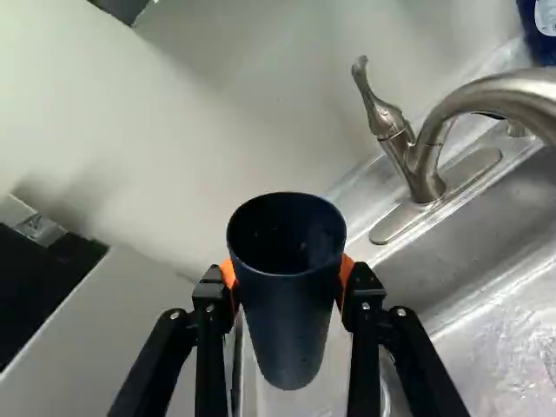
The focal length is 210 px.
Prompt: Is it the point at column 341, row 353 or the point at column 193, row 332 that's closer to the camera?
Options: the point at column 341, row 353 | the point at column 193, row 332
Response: the point at column 193, row 332

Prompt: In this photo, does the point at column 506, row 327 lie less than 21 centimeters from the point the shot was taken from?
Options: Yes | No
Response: No

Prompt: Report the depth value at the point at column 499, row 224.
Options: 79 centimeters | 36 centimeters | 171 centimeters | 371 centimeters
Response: 36 centimeters

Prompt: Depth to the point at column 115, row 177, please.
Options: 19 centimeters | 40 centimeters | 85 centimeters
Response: 40 centimeters

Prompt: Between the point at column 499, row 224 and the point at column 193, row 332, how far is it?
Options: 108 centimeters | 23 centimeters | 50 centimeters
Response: 50 centimeters

